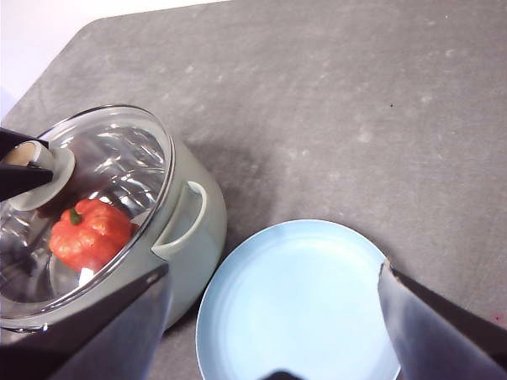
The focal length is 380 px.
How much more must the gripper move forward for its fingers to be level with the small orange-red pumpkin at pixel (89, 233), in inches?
8.7 in along the approach axis.
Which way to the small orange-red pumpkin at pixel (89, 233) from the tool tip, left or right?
Left for the small orange-red pumpkin at pixel (89, 233).
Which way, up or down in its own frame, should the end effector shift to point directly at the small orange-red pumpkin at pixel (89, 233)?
It's down in the gripper's frame.
